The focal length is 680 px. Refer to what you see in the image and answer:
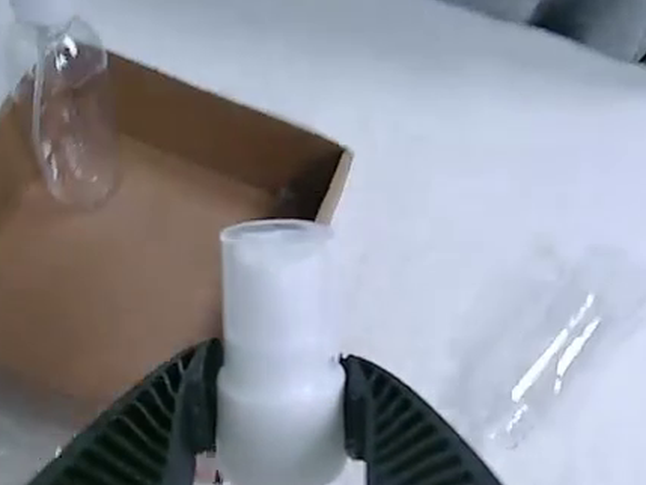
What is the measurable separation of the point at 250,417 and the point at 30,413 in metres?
0.202

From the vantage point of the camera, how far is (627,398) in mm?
336

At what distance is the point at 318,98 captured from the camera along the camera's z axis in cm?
40.3

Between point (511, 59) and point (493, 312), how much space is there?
18.1 cm

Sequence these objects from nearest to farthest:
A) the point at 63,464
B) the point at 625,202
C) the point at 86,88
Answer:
the point at 63,464, the point at 86,88, the point at 625,202

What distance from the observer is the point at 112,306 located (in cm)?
31.7

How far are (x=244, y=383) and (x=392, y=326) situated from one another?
219mm

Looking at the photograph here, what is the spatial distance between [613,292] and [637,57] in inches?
7.05

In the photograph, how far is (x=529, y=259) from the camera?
0.370 m

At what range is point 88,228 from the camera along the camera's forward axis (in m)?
0.335

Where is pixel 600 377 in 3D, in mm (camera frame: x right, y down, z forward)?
(137, 67, 338)

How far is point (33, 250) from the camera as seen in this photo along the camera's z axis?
12.76 inches

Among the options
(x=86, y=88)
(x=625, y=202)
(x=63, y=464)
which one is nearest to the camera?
(x=63, y=464)

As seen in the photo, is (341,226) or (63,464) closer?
(63,464)

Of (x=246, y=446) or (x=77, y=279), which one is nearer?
(x=246, y=446)

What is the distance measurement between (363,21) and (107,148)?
197mm

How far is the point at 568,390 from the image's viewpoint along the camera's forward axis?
13.09 inches

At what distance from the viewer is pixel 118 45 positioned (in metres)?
0.399

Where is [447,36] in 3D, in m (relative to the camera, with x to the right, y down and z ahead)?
(0.079, -0.130, 0.445)

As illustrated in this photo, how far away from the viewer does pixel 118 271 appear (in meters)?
0.326

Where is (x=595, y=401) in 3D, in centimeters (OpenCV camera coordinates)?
(13.3, 7.8, 33.2)

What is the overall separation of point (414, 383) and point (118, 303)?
0.481ft
